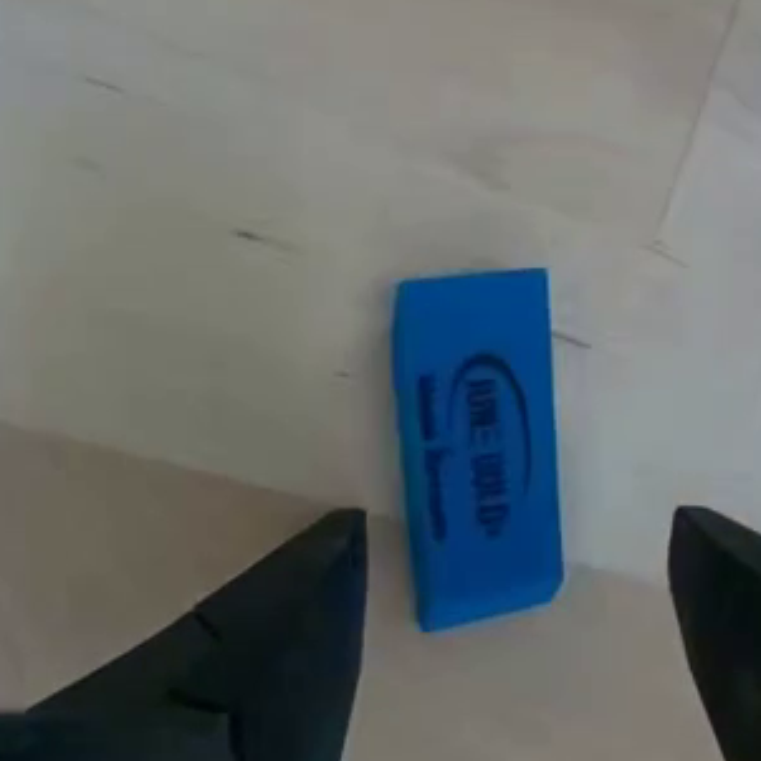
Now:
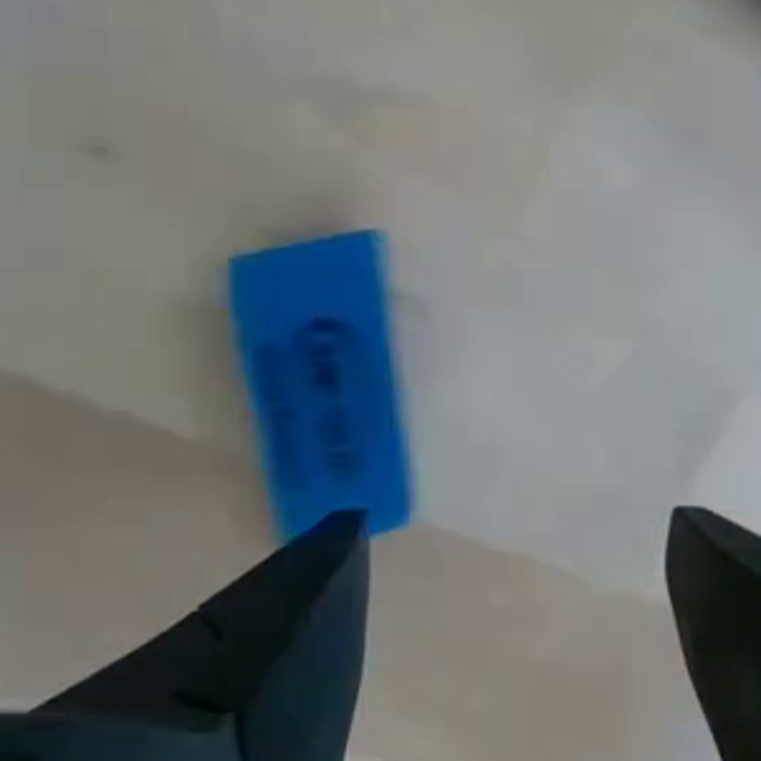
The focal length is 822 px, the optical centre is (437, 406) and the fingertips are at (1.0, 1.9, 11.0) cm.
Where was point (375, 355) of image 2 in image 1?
[536, 395]
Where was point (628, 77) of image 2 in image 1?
[749, 82]
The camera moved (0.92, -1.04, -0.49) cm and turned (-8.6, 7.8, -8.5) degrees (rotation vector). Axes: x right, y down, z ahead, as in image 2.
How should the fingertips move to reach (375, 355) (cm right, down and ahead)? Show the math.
Match in image 1: (536, 395)
Lens distortion: small
Corrected for the turn = (536, 395) rotated by (8.6, -7.8, 8.5) degrees = (434, 278)
Parallax in y = 278 - 355 = -77 px
Pixels from centre = 278 - 406 = -128 px
Depth = (focal length * move down - pixels from centre * move ahead) / parallax = (822 * (-1.04) - (-128) * (-0.49)) / (-77) = (-854.88 - 62.72) / (-77) = -917.6 / (-77) = 11.9 cm
Right of the camera = (x - centre x) * depth / focal length = (375 - 437) * 11.9 / 822 = -0.9 cm
Down from the camera = (y - centre y) * depth / focal length = (355 - 406) * 11.9 / 822 = -0.7 cm
Offset = (right, down, depth) - fingertips = (-0.9, -0.7, 11.9) - (1.0, 1.9, 11.0) = (-1.9, -2.6, 0.9) cm
Between the fingers? no
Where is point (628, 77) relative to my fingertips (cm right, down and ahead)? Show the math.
Match in image 1: (749, 82)
Lens distortion: small
Corrected for the turn = (749, 82) rotated by (8.6, -7.8, 8.5) degrees = (697, -7)
Parallax in y = -7 - 77 = -84 px
Pixels from centre = -7 - 406 = -413 px
Depth = (focal length * move down - pixels from centre * move ahead) / parallax = (822 * (-1.04) - (-413) * (-0.49)) / (-84) = (-854.88 - 202.37) / (-84) = -1057.25 / (-84) = 12.6 cm
Right of the camera = (x - centre x) * depth / focal length = (628 - 437) * 12.6 / 822 = 2.9 cm
Down from the camera = (y - centre y) * depth / focal length = (77 - 406) * 12.6 / 822 = -5.0 cm
Offset = (right, down, depth) - fingertips = (2.9, -5.0, 12.6) - (1.0, 1.9, 11.0) = (1.9, -6.9, 1.6) cm
Between the fingers? no
